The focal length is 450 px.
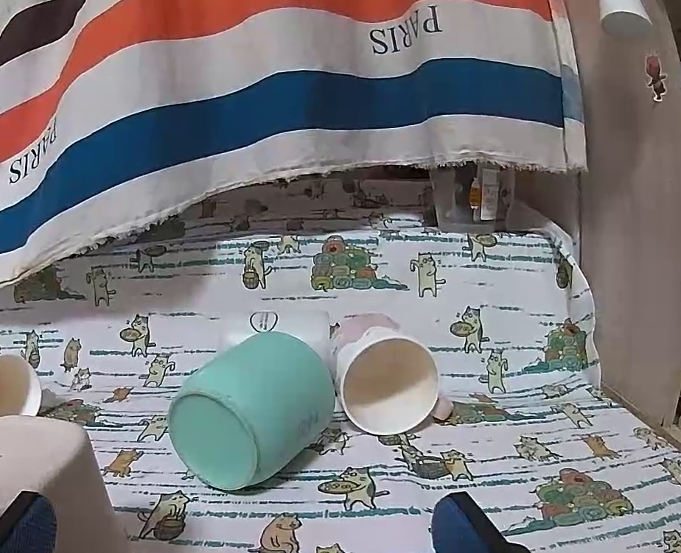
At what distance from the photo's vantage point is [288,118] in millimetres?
436

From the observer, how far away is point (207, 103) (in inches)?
17.89

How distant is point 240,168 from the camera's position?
47.3cm

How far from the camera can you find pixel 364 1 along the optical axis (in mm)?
492

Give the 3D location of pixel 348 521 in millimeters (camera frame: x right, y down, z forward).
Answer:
(10, 142, 239)

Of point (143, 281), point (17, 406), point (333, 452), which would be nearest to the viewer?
point (333, 452)

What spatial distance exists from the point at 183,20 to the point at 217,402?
0.414 meters

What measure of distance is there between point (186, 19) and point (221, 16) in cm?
3.8

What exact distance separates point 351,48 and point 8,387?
527 mm

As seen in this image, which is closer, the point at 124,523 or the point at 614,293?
the point at 124,523

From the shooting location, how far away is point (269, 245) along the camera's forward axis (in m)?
0.513

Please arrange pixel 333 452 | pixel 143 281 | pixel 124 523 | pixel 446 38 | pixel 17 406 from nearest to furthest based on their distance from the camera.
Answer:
pixel 124 523 → pixel 333 452 → pixel 17 406 → pixel 446 38 → pixel 143 281

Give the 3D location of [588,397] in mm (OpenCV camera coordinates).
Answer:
(272, 112, 422)

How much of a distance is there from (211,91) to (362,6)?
220 millimetres

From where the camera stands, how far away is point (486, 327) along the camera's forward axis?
1.672ft

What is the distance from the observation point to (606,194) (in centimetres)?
44.8

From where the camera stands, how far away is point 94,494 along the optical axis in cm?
13.8

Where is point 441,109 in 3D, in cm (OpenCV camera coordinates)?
(11.4, -18.2, 46.0)

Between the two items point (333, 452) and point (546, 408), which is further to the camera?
point (546, 408)

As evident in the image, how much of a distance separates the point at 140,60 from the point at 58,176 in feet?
0.483

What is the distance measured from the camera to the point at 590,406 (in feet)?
1.302

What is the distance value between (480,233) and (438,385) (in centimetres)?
24.3

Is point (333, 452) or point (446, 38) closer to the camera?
point (333, 452)
